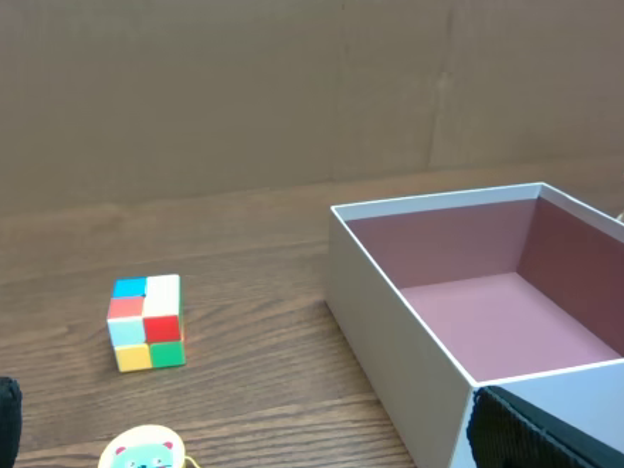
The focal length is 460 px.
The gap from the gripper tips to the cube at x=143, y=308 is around 23.9 cm.
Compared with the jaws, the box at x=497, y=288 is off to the right.
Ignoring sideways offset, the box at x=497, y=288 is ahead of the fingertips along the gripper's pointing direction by 27.9 cm.
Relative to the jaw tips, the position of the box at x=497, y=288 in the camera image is higher.
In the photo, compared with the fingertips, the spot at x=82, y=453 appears lower.
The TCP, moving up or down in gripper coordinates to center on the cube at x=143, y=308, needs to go 11.3 cm down.
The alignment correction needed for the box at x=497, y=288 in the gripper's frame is 22.3 cm right and 14.9 cm down.
